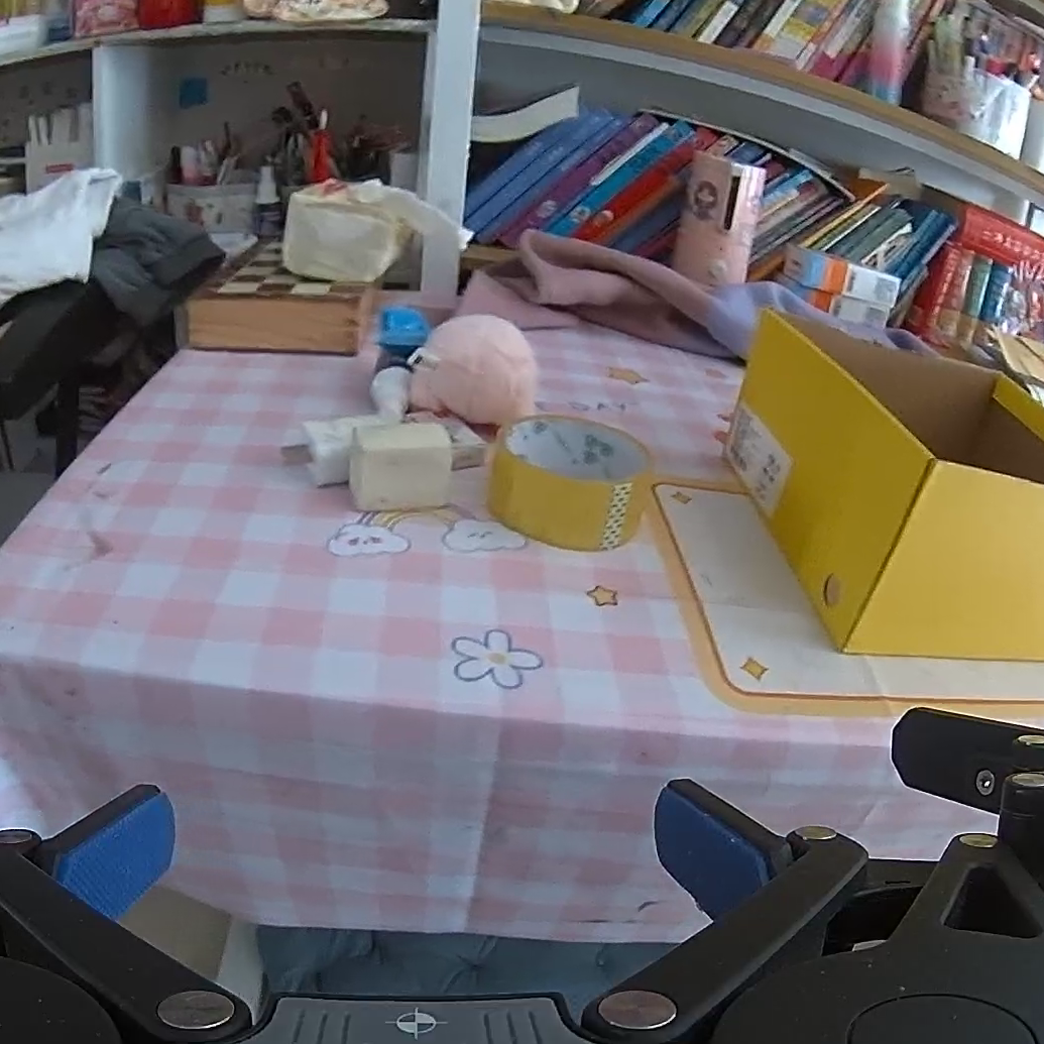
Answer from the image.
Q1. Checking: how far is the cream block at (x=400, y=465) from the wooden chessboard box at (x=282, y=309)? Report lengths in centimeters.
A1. 26.2 centimeters

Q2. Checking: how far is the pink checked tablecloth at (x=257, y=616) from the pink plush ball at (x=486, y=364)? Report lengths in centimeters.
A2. 22.6 centimeters

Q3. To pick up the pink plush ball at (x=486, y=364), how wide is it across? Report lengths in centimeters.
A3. 8.1 centimeters

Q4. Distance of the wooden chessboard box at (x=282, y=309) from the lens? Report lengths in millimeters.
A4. 578 millimeters

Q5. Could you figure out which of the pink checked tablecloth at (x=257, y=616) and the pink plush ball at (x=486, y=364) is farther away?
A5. the pink plush ball

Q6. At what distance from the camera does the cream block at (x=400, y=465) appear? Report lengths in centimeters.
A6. 40.4 centimeters

